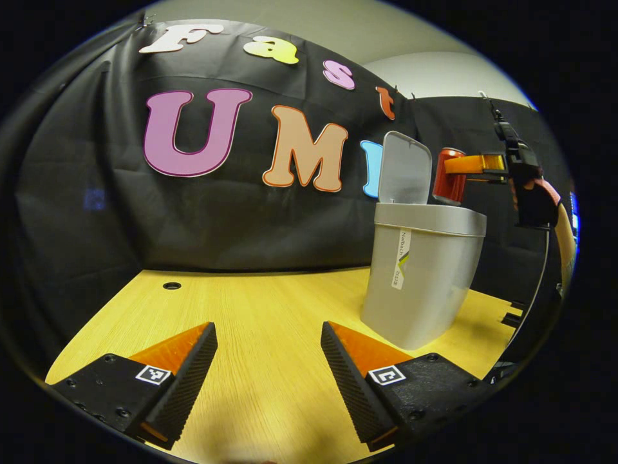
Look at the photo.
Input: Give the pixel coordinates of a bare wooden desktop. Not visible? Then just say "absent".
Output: 258,303
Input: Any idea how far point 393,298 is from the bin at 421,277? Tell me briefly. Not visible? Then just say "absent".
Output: About 8.1 centimetres apart.
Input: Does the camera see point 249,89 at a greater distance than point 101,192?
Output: yep
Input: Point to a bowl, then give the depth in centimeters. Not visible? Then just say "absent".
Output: absent
